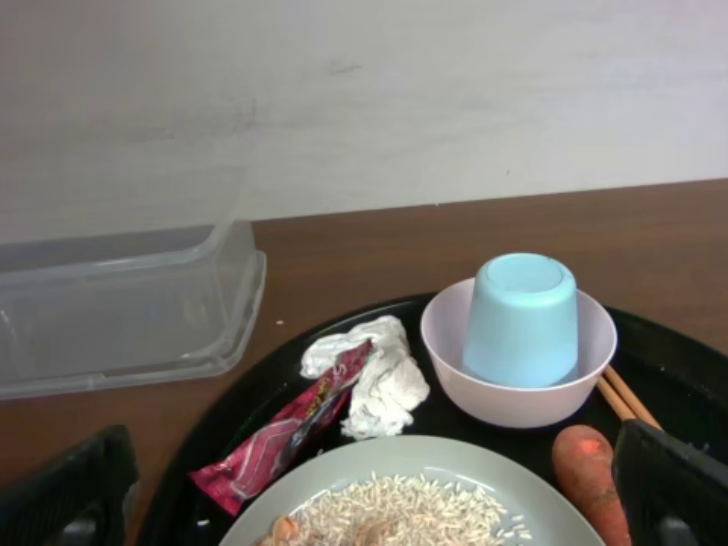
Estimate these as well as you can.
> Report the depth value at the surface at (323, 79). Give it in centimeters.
Around 55.0 centimeters.
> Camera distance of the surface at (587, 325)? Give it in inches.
Around 12.3 inches.
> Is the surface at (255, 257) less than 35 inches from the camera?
Yes.
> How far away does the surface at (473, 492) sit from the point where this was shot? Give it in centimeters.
Around 25.9 centimeters.
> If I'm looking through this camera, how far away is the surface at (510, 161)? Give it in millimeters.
Around 589 millimeters.
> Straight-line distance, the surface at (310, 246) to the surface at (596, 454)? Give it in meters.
Around 0.380 meters.
